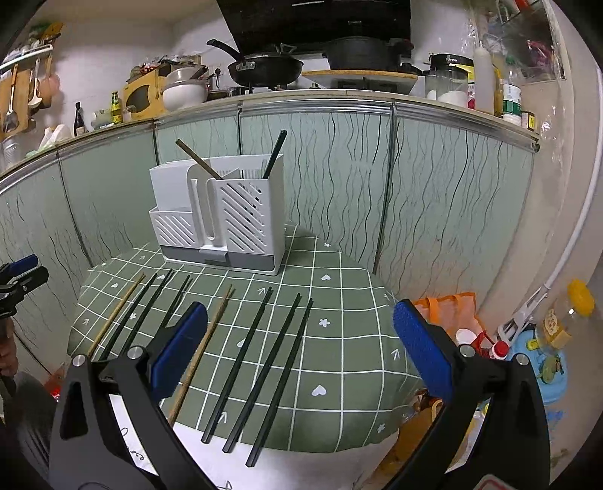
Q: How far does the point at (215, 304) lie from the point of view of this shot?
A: 0.318 meters
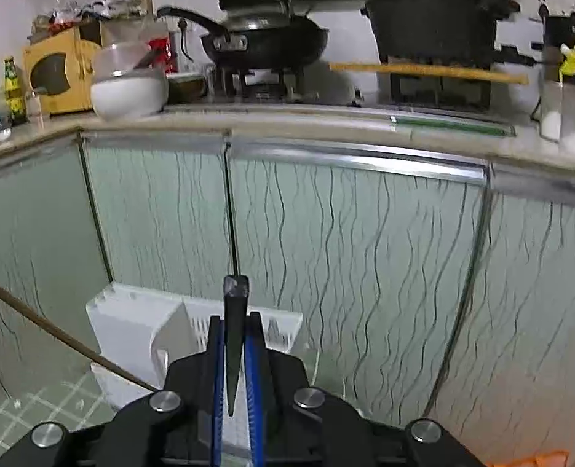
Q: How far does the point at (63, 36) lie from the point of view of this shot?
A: 0.933 meters
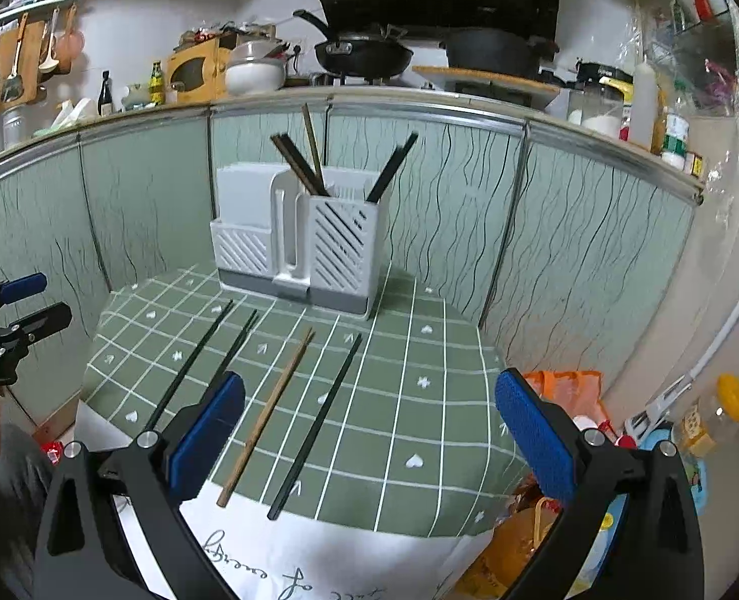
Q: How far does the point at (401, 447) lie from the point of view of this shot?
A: 0.264 meters
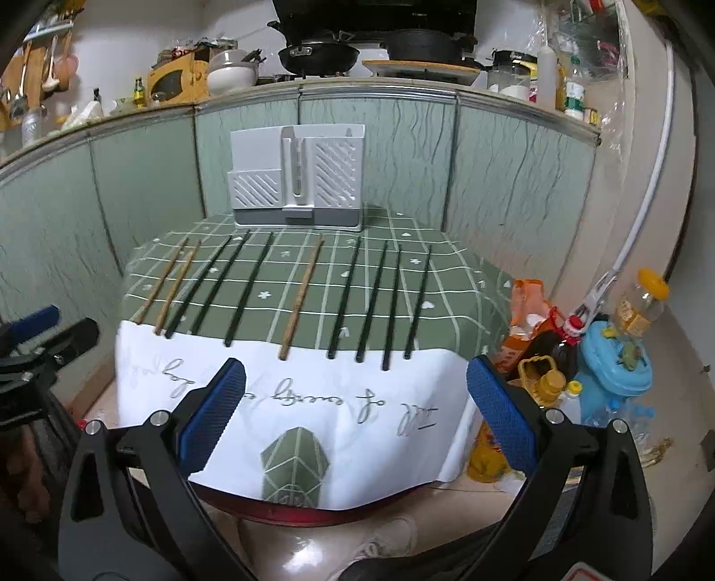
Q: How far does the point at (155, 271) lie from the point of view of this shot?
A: 0.349 meters
